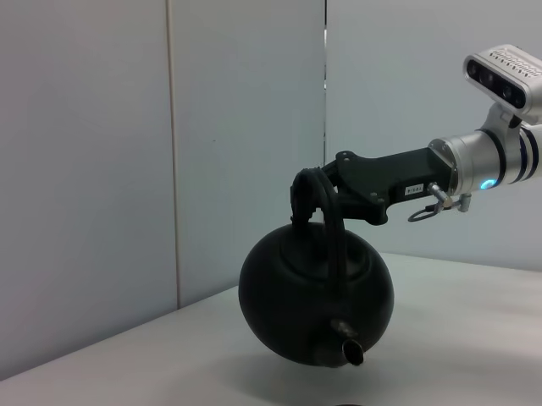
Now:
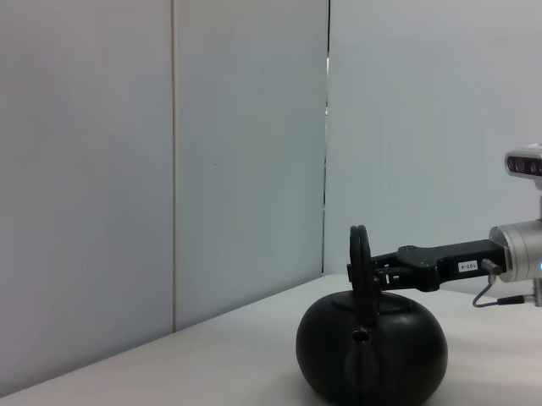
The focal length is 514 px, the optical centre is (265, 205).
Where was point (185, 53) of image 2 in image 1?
[180, 28]
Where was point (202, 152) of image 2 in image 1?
[201, 129]
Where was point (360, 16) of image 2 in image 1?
out of view
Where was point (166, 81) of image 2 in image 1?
[161, 57]
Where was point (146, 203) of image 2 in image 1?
[146, 182]
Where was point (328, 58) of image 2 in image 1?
[325, 31]
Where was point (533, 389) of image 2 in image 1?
[535, 354]
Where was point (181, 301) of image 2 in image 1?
[185, 278]
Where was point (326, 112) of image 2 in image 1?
[324, 85]
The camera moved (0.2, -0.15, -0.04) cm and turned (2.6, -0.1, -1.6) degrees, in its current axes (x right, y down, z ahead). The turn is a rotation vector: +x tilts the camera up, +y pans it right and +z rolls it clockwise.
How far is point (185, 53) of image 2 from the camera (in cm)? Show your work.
In image 1: (180, 28)
Lens distortion: small
Corrected for the turn = (180, 28) rotated by (-2.6, 0.1, 1.6) degrees = (187, 52)
Shift in x = 187 - 185 = 2 px, too small to triangulate
Estimated depth ≈ 63.7 cm
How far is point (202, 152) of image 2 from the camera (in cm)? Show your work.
In image 1: (201, 129)
Lens distortion: small
Corrected for the turn = (201, 129) rotated by (-2.6, 0.1, 1.6) degrees = (204, 151)
Shift in x = 204 - 202 = 2 px, too small to triangulate
Estimated depth ≈ 67.4 cm
